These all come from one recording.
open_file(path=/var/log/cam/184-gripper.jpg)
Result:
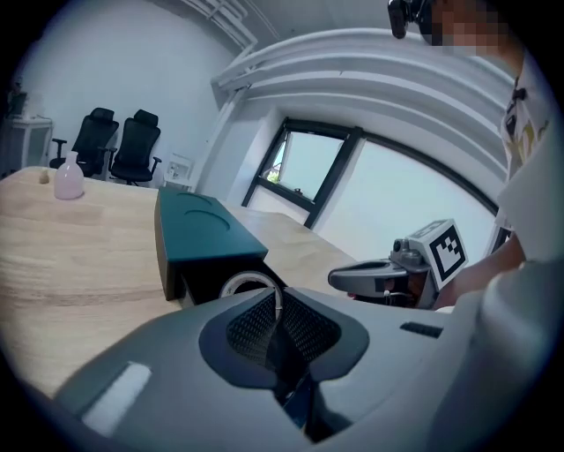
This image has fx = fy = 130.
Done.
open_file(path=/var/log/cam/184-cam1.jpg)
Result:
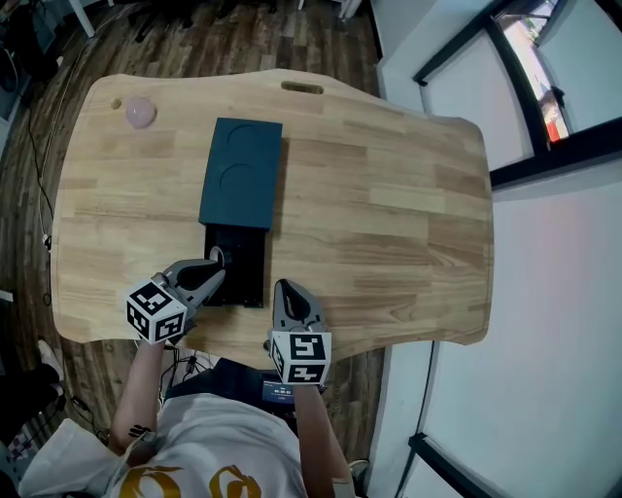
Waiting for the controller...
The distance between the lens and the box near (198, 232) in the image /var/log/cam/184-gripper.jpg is 0.171 m.
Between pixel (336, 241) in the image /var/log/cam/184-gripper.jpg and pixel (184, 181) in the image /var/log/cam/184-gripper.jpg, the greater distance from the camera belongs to pixel (184, 181) in the image /var/log/cam/184-gripper.jpg.
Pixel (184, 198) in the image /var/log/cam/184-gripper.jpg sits 0.250 m from the camera.
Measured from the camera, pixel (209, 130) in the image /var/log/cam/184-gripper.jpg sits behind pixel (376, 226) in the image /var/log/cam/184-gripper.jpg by 0.745 m.
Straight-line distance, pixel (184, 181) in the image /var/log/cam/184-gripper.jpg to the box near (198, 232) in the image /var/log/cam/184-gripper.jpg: 2.115 m.
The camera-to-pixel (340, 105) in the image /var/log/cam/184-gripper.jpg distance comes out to 0.865 m.
